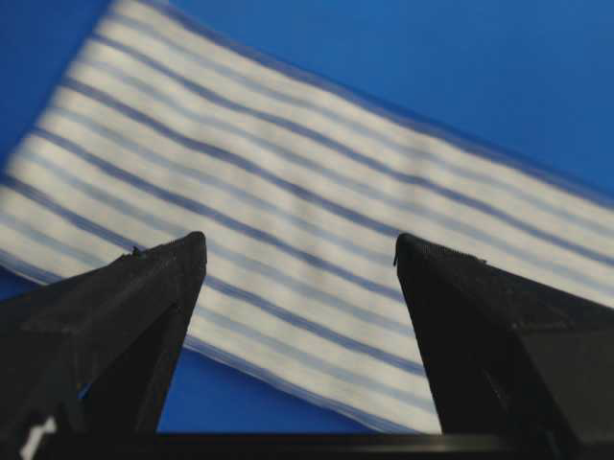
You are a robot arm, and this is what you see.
So how far away from us is point (48, 197) in this picture?
Answer: Around 10.5in.
So how far away from us is point (286, 110) in this picture?
Answer: Around 11.8in.
So how far away from us is point (587, 409) in this picture?
Answer: Around 3.4in.
So how far away from us is point (83, 75) in this picture?
Answer: Around 11.4in.
So how far away from us is point (475, 135) in this picture?
Answer: Around 12.4in.
So how far away from us is point (109, 322) in this picture?
Answer: Around 4.1in.
Please report the distance between the lens and point (583, 45).
Answer: Around 13.7in.
